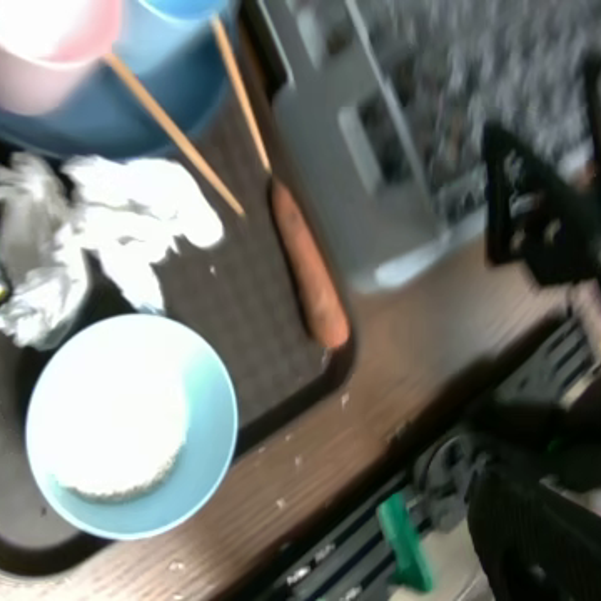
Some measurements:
(1) Tell me the sideways distance I'd have to cover to line up with the pale pink cup at <39, 42>. Measure in centimetres.
Solution: 8.8 centimeters to the left
(2) Based on the hand-eye camera, up or down to aim at the pale pink cup at <39, 42>?
Solution: up
(3) Give me the depth of the pale pink cup at <39, 42>. Measure in centimetres.
Solution: roughly 25.9 centimeters
